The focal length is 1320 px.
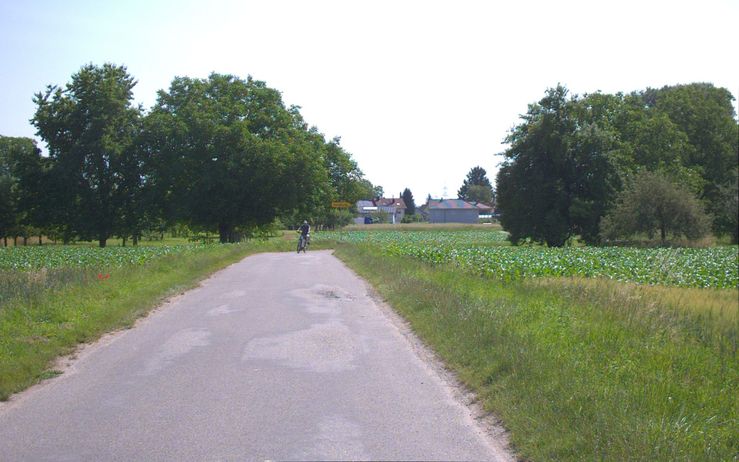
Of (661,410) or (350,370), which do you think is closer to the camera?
(661,410)

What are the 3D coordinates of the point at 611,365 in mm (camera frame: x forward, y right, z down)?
(10675, 1979, 1120)

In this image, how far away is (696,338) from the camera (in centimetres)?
1319

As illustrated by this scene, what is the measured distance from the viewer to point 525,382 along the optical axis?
32.8 feet

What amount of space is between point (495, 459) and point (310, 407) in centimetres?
235

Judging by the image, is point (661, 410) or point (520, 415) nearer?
point (661, 410)

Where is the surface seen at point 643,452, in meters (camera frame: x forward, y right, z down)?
(7.15, 1.50, 1.22)

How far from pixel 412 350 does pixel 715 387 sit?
5516mm

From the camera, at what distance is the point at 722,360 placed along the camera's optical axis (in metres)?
11.5

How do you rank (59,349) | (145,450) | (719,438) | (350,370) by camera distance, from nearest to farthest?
1. (719,438)
2. (145,450)
3. (350,370)
4. (59,349)

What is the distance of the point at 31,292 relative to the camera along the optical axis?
69.4 ft

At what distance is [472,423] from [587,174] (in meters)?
70.9

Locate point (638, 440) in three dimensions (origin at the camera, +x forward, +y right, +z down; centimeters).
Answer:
(760, 156, 123)

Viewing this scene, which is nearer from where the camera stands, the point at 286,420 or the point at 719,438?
the point at 719,438

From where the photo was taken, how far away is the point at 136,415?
32.9ft

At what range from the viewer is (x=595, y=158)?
79.6 m

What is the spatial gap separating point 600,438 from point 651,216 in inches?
2640

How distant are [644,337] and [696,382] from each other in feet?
7.80

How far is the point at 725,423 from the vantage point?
8.58 m

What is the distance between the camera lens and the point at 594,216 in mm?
78739

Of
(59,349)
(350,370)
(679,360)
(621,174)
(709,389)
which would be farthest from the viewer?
(621,174)

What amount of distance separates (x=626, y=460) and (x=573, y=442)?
0.93 metres

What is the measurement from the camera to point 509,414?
31.1 ft
